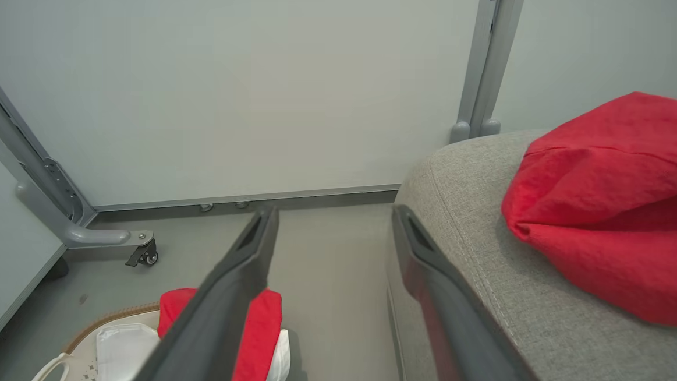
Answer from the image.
From the camera, how far is the spot at pixel (190, 337)? Report lengths in centimetres. Round it.
6 cm
The spot at pixel (326, 317) and the seat at (464, 212): which one is nearer to the camera?
the seat at (464, 212)
Depth reading at the red clothing at (605, 212)? Report lengths in centimetres. Round it.
18 cm
Does the spot at pixel (588, 166) appear deeper in the image than the spot at pixel (415, 290)? Yes or no?
yes
What is the depth value of the spot at pixel (471, 228)? Report lengths in centimetres. Round it.
27 cm
Tell me the distance from the camera to the spot at pixel (85, 49). Report lengths in centimetres. Round it.
49 cm
Find the distance between the red clothing at (605, 212) and the spot at pixel (588, 166). Report lengths in centimetres. Round it.
3 cm
Given 20 cm, is the spot at pixel (503, 82) nearer the camera than that? Yes or no?
no
